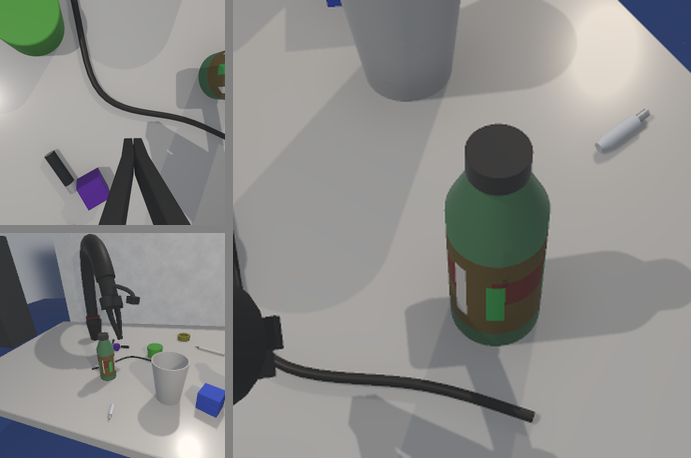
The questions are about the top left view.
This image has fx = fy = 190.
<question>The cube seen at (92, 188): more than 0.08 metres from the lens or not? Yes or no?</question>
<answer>Yes</answer>
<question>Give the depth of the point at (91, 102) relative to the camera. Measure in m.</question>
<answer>About 0.189 metres</answer>
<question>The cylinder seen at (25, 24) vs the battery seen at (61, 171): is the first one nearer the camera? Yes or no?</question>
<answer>Yes</answer>
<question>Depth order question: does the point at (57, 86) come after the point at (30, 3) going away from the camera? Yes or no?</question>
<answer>Yes</answer>
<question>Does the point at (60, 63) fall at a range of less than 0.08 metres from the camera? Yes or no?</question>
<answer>No</answer>
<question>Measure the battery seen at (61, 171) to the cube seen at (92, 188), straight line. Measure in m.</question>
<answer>About 0.033 metres</answer>
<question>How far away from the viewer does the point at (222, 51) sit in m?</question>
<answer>About 0.184 metres</answer>
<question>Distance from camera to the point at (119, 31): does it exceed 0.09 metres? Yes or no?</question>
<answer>Yes</answer>
